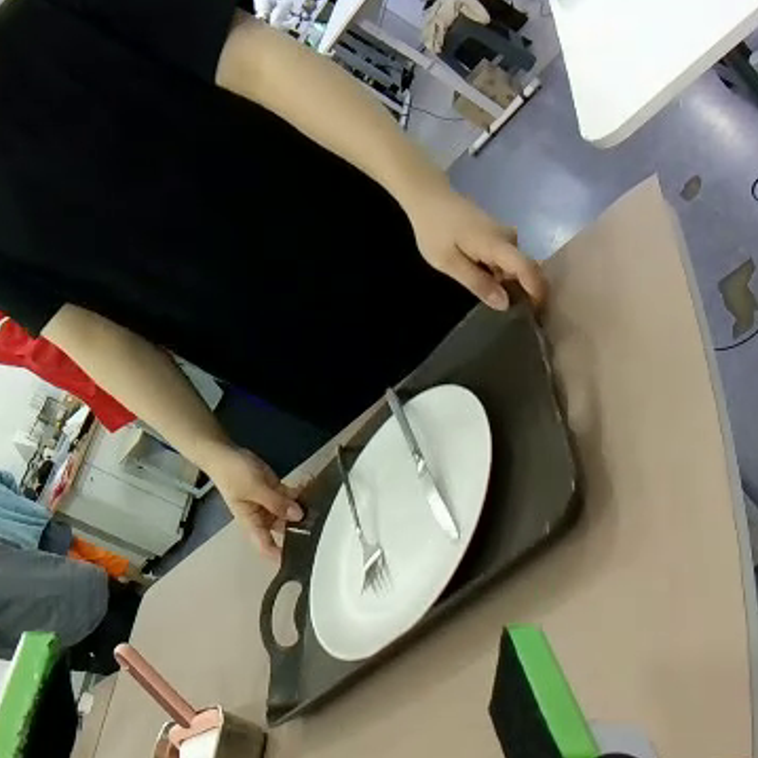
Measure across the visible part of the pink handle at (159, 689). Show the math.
Physical size ≈ 10.9 cm
Opposite edges: (117, 646), (191, 722)
Apparent size = √((191 - 117)² + (722 - 646)²) = 106 px
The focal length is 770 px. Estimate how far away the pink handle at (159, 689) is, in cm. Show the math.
Distance from the camera = focal length × physical size / apparent size = 770 × 10.9 / 106 = 79.2 cm
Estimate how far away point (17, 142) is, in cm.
70.2
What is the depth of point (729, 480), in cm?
38.4
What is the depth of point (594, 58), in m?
0.77
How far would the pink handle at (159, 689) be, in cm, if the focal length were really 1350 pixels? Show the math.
Distance from the camera = focal length × physical size / apparent size = 1350 × 10.9 / 106 = 138.8 cm
